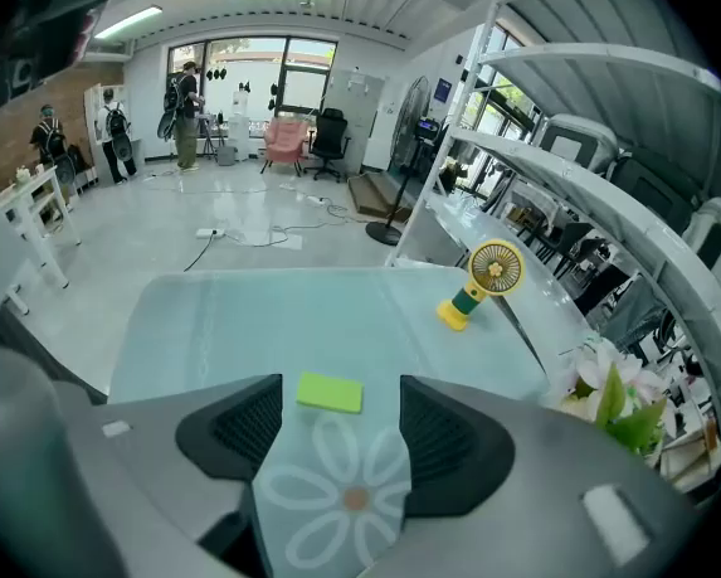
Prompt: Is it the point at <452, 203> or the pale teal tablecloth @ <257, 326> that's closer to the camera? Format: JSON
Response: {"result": "pale teal tablecloth @ <257, 326>"}

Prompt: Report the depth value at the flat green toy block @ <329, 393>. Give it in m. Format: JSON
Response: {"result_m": 0.17}

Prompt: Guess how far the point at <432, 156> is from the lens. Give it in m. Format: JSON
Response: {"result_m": 3.24}

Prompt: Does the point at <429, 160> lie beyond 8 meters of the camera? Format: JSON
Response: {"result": false}

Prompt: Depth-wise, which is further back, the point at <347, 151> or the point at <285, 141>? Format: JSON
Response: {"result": "point at <347, 151>"}

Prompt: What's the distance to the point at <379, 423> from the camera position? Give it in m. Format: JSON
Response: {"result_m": 0.17}

